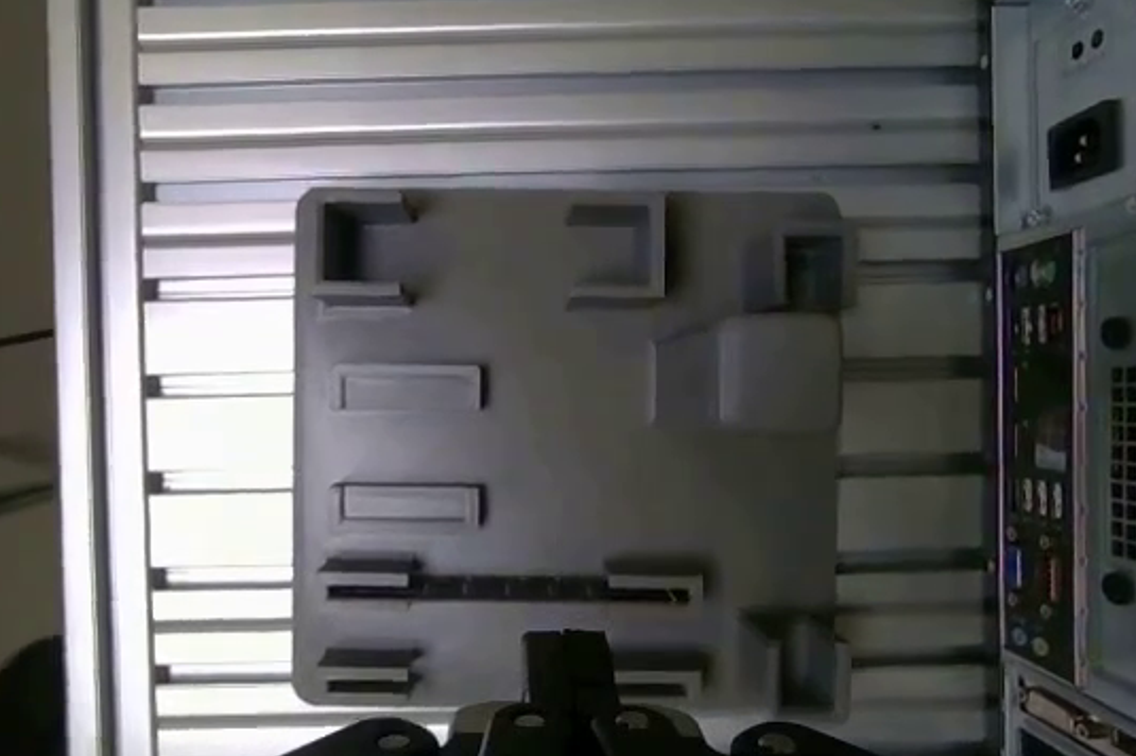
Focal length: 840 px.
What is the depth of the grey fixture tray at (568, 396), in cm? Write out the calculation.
True size: about 21.4 cm
Edge pixels: (298, 446), (835, 454)
Size in pixels = sqrt((835 - 298)^2 + (454 - 446)^2) = 537 px
Depth = focal length * true size / size in pixels = 840 * 21.4 / 537 = 33.5 cm
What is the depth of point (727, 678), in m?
0.334
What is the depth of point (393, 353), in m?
0.331
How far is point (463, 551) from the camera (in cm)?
33.3
